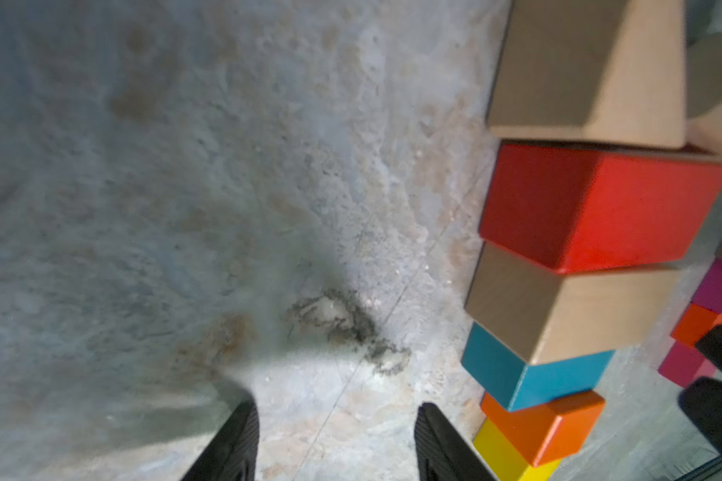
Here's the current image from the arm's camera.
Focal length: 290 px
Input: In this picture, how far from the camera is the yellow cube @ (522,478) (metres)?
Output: About 0.128 m.
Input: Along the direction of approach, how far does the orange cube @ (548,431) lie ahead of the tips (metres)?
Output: About 0.007 m.
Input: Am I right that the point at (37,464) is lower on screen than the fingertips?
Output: Yes.
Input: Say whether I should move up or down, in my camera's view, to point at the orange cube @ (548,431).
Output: Down.
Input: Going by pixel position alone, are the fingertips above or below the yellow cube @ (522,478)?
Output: Above.
